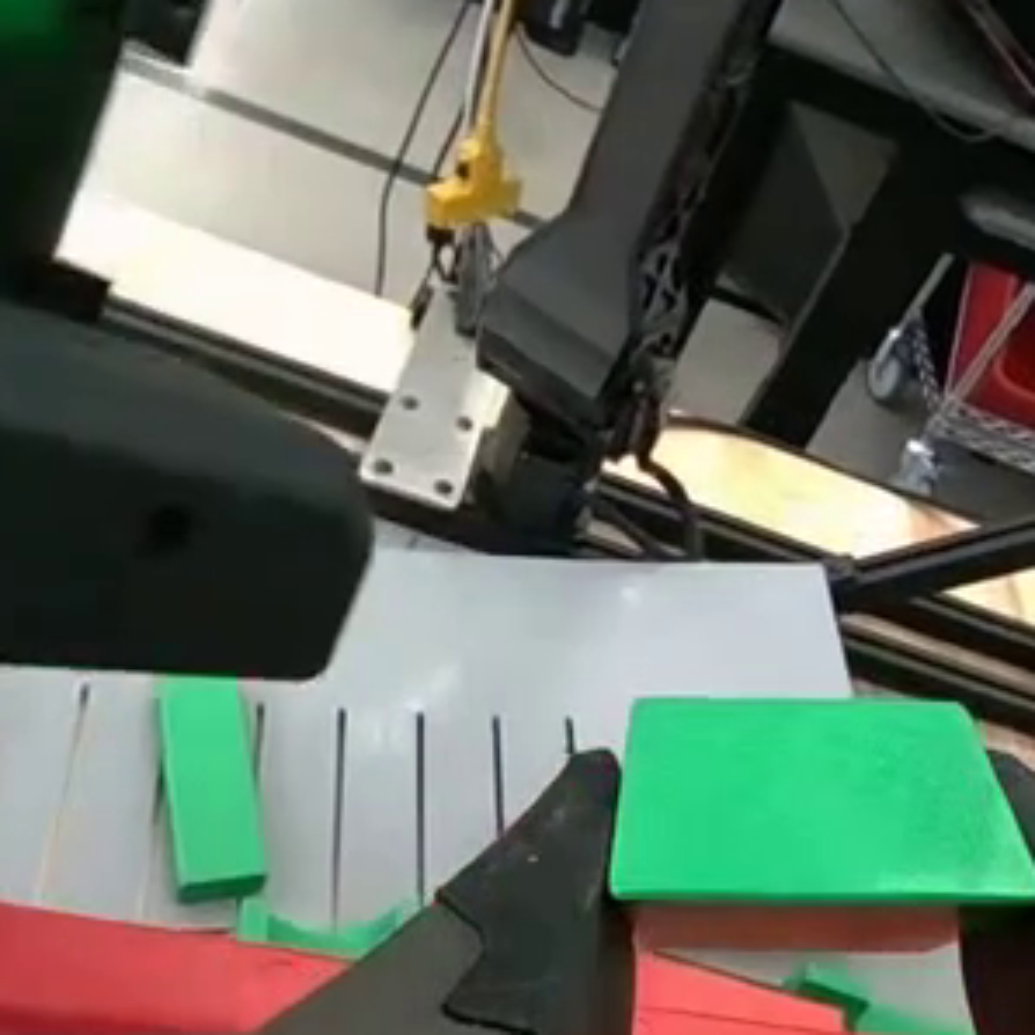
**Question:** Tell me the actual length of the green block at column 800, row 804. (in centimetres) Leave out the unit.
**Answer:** 3

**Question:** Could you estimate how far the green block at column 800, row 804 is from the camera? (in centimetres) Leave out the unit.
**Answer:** 9

